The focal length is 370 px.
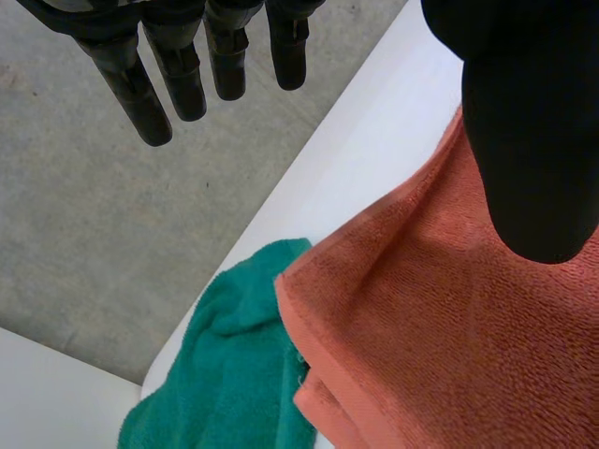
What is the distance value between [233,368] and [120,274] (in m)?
0.379

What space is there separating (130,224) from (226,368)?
37.1cm

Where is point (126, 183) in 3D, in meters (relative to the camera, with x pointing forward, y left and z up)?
(0.589, 0.280, 0.071)

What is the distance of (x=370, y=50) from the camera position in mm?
696

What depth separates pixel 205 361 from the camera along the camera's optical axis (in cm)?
35.4

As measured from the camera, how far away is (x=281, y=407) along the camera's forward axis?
251 mm

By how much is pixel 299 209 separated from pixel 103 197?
322 millimetres

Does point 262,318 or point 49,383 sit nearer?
point 262,318

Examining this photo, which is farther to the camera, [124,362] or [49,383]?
[124,362]

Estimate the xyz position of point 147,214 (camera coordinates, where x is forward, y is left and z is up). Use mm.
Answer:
(608, 254, 22)

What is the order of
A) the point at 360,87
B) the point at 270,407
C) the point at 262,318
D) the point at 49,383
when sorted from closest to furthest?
the point at 270,407, the point at 262,318, the point at 49,383, the point at 360,87

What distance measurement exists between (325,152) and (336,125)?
0.210 feet

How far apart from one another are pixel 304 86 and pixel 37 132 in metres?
0.430

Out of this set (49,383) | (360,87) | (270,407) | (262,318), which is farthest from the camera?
(360,87)

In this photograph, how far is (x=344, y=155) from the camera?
0.486 meters

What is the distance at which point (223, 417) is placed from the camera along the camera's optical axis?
0.291 m

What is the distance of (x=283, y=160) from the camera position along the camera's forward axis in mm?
674

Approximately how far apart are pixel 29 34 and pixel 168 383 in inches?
20.30

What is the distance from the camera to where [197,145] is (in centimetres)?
61.8

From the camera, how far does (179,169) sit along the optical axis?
2.013 ft

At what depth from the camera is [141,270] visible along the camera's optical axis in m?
0.620

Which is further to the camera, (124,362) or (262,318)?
(124,362)

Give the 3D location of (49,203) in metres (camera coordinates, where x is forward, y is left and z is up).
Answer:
(0.556, 0.384, 0.037)
